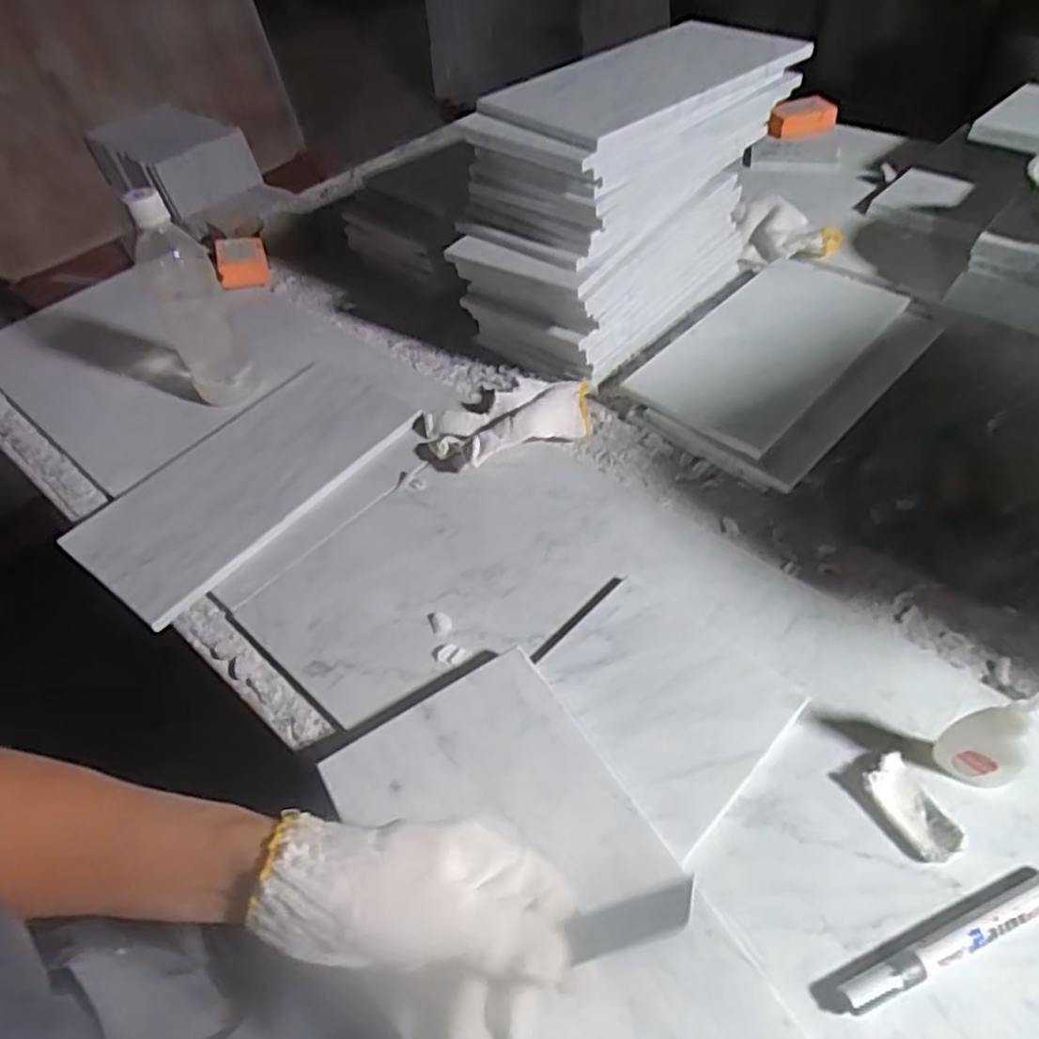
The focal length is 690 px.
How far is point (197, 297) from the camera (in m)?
0.650
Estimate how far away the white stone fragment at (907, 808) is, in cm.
40.9
